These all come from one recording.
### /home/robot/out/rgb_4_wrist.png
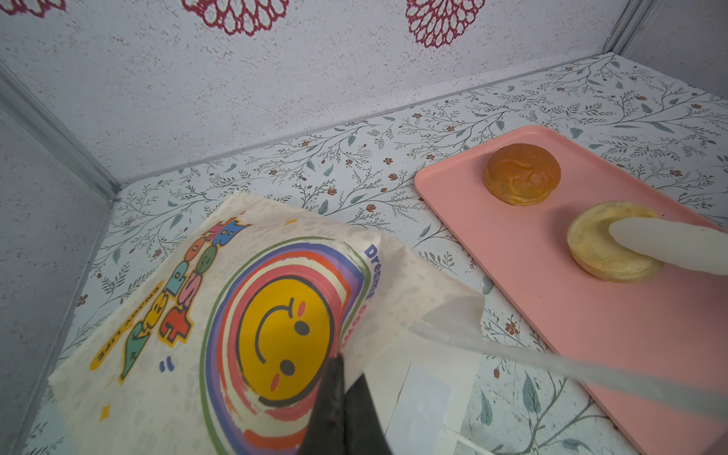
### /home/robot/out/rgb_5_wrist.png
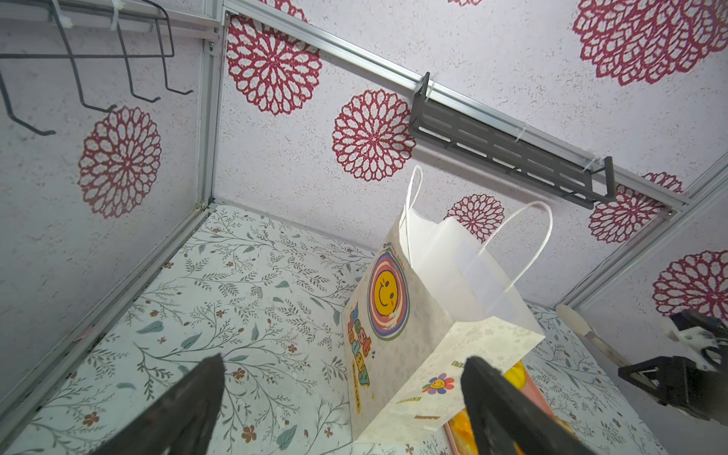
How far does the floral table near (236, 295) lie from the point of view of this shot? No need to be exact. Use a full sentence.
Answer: From the viewpoint of this photo, the floral table near (236, 295) is 49 centimeters away.
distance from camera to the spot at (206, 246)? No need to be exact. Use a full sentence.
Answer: Looking through the camera, the spot at (206, 246) is about 55 centimeters away.
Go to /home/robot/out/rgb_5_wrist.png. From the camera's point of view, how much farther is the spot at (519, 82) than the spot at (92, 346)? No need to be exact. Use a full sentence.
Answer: Along the optical axis, the spot at (519, 82) is offset behind the spot at (92, 346) by 20 centimeters.
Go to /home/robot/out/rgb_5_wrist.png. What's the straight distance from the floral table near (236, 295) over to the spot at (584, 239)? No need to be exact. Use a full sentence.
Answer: The vector from the floral table near (236, 295) to the spot at (584, 239) has a length of 95 centimeters.
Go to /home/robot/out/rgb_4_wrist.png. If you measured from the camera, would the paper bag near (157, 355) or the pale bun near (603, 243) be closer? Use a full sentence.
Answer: Of the paper bag near (157, 355) and the pale bun near (603, 243), the one in front from the camera's view is the paper bag.
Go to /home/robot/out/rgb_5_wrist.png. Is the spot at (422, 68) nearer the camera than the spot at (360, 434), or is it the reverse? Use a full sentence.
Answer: Of the two, the spot at (422, 68) and the spot at (360, 434), the one nearest the camera is the spot at (360, 434).
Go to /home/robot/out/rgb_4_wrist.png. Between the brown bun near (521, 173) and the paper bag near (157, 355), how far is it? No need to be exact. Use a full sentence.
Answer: The estimated distance from the brown bun near (521, 173) to the paper bag near (157, 355) is 42 centimeters.
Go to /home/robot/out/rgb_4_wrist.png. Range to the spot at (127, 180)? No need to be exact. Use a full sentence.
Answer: Relative to the camera, the spot at (127, 180) sits at a depth of 54 centimeters.
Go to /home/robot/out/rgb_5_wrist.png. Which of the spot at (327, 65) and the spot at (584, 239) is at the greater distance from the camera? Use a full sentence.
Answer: Comparing the spot at (584, 239) and the spot at (327, 65), the more distant object is the spot at (584, 239).
